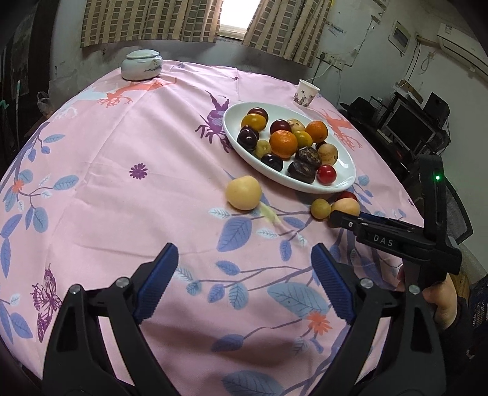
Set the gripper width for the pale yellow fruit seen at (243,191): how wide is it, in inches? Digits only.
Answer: 1.6
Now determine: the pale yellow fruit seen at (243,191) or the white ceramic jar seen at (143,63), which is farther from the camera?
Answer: white ceramic jar
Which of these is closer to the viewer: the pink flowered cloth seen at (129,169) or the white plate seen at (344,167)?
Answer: pink flowered cloth
